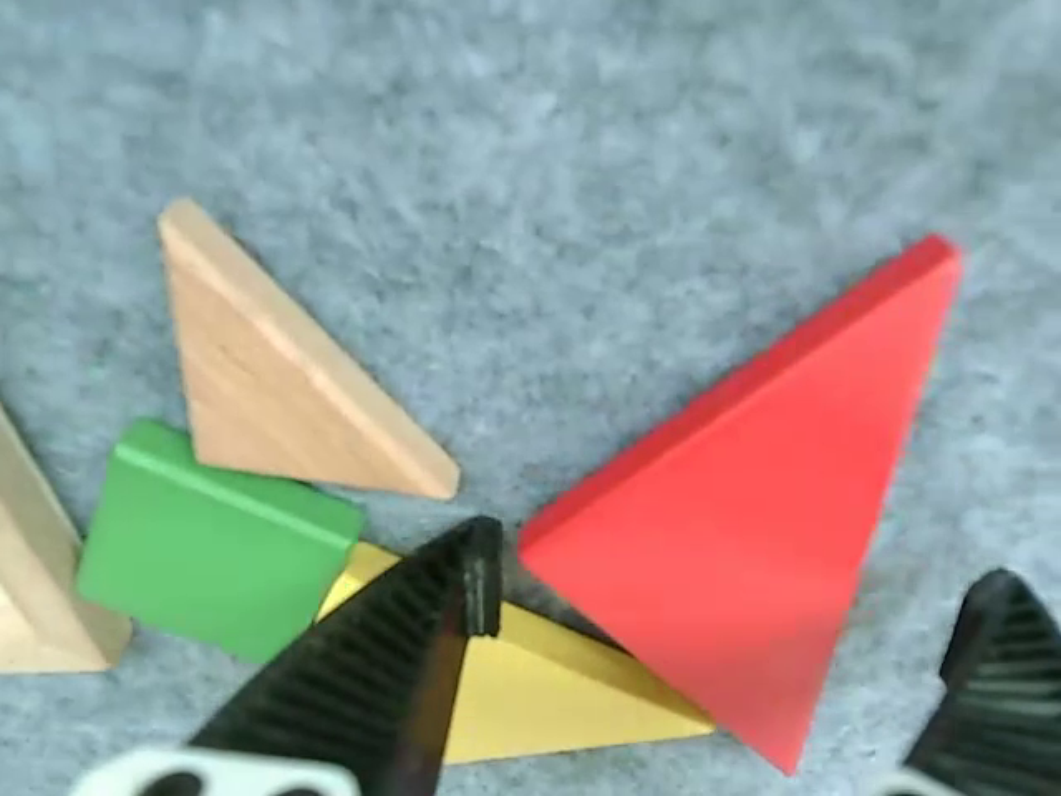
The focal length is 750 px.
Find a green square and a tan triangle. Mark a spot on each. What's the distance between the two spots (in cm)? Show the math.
Green square: pixel (226, 559), depth ≈ 11.1 cm
Tan triangle: pixel (282, 405), depth ≈ 9.4 cm
Gap in the image plane ≈ 2.7 cm
Depth gap = 11.1 - 9.4 = 1.7 cm
Total distance = sqrt(gap in the image plane^2 + depth gap^2) = sqrt(2.7^2 + 1.7^2) = 3.2 cm
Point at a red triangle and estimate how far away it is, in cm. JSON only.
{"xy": [713, 548], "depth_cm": 10.4}
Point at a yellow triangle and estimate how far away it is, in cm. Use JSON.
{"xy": [547, 689], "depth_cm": 12.3}
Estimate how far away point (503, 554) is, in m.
0.120
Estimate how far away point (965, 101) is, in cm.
8.0
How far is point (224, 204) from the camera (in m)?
0.089
